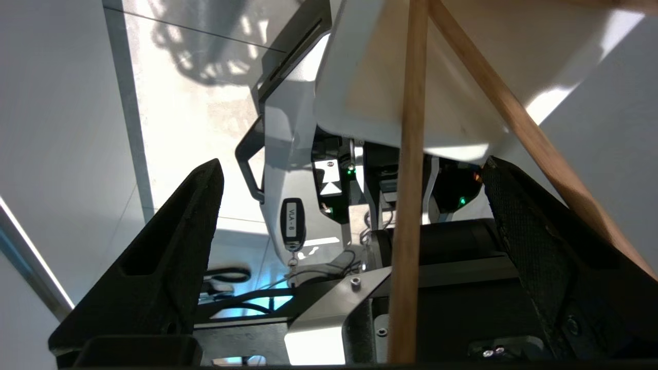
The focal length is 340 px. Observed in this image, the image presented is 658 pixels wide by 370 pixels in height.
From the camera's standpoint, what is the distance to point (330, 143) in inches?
23.27

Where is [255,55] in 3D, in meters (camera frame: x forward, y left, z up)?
(0.688, 0.147, 0.276)

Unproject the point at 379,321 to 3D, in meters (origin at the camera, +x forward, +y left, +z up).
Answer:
(0.305, -0.048, -0.120)

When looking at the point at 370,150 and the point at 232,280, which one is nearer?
the point at 370,150

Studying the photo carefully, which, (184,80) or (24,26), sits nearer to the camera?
(24,26)

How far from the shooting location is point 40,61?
0.406m

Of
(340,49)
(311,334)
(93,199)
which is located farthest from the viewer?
(93,199)

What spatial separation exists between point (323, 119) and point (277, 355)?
0.280 meters

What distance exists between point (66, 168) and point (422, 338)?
0.538 metres

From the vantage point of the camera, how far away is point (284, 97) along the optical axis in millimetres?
487

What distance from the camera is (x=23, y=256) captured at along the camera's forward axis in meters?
0.417

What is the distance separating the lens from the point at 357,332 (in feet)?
1.005

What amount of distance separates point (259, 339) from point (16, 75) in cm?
38.9

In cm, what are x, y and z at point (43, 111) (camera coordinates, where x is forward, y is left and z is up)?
(42.3, 35.8, 9.9)

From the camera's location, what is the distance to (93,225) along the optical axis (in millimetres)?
614

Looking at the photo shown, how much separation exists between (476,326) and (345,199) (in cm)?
45.1

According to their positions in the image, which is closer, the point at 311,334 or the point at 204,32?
the point at 311,334

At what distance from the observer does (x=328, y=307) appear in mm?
315

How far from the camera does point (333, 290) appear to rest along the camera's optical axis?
0.332m

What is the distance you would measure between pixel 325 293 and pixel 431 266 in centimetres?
11.1

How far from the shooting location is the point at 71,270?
1.772 feet

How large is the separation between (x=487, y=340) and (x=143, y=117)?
0.815 meters

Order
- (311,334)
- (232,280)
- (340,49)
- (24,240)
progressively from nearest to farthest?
(340,49), (311,334), (24,240), (232,280)
